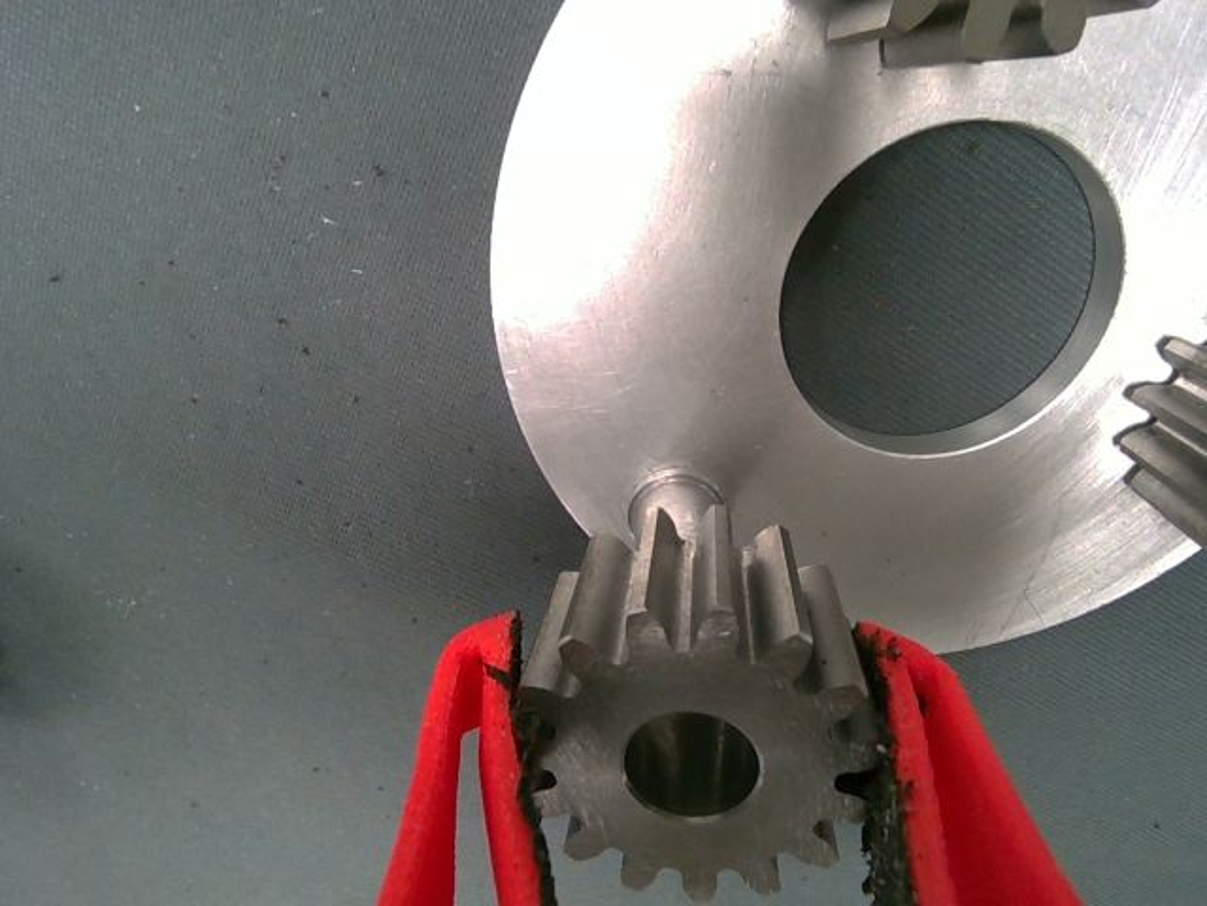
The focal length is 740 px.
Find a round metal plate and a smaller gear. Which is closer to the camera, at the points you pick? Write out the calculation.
Round metal plate: pixel (685, 131), depth ≈ 10.2 cm
Smaller gear: pixel (693, 687), depth ≈ 7.7 cm
Compare the depths: 7.7 < 10.2
Closer: smaller gear
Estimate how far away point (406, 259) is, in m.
0.117
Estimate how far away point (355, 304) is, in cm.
12.1
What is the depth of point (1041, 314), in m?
0.118
